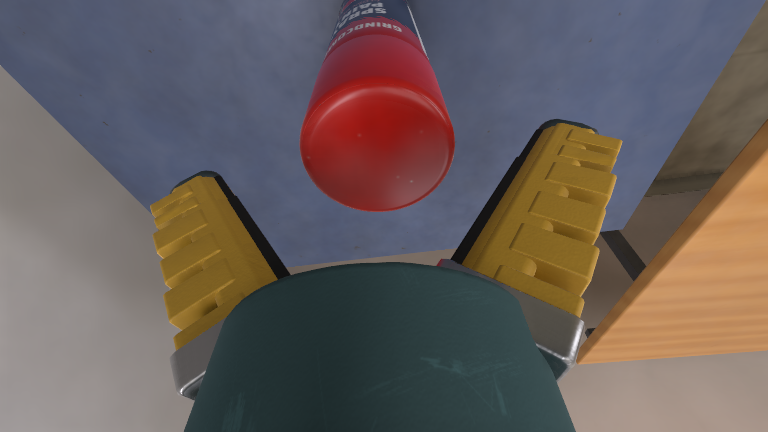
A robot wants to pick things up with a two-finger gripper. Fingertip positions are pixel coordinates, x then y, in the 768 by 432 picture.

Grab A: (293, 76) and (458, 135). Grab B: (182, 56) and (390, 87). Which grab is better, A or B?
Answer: A

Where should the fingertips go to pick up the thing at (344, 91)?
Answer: [[287, 122], [466, 120]]

